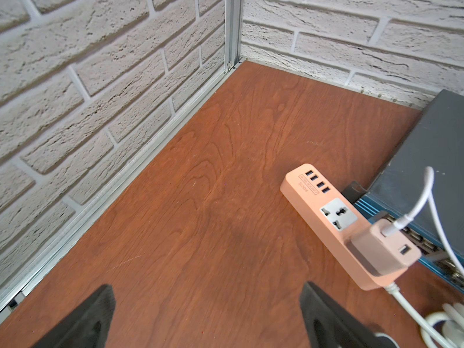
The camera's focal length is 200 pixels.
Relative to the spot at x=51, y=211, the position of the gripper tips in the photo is lower.
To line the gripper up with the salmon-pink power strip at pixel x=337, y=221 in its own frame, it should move 16 centimeters to the right and 7 centimeters down.
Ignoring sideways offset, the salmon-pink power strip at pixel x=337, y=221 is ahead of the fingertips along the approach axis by 13 centimeters.
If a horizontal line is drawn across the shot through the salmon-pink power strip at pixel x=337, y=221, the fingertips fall below it.
